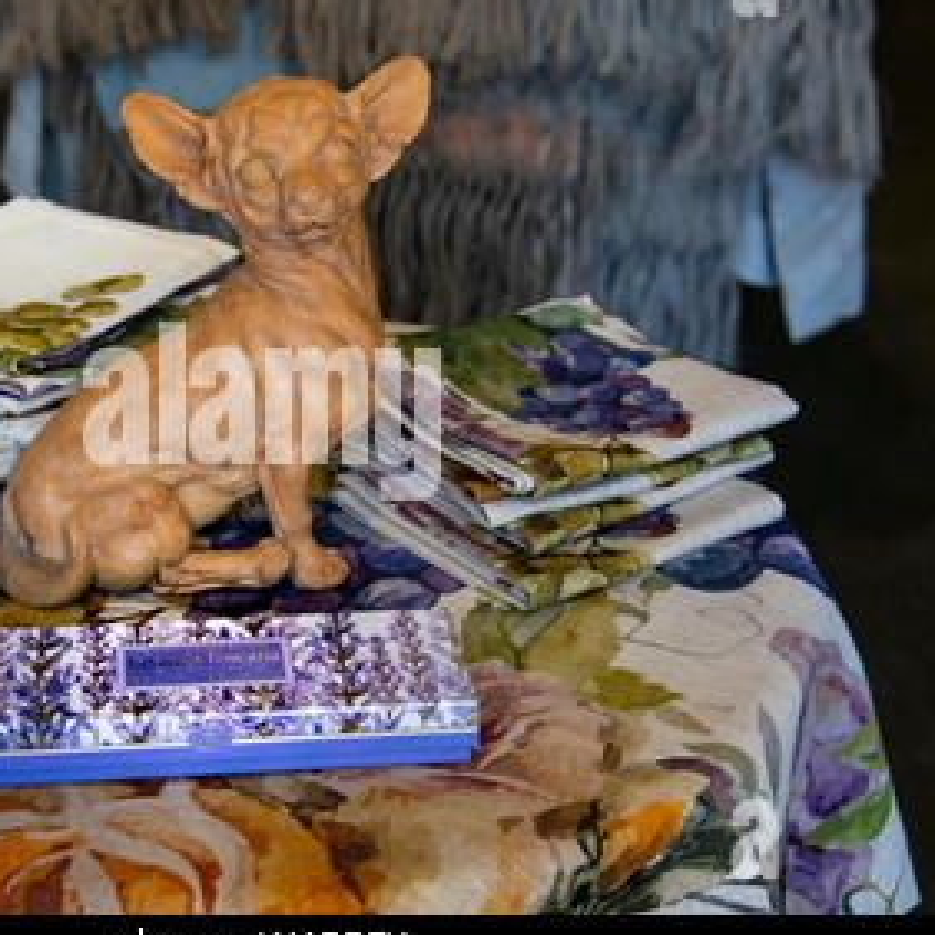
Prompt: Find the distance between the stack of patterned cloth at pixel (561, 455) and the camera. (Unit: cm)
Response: around 126 cm

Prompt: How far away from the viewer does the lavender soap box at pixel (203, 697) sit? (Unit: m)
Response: around 1.12 m

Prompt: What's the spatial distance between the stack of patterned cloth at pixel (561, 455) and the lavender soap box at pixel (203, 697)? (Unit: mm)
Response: around 232 mm

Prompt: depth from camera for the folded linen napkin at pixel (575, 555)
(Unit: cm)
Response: around 125 cm

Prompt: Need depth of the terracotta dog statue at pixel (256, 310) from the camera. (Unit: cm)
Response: around 122 cm

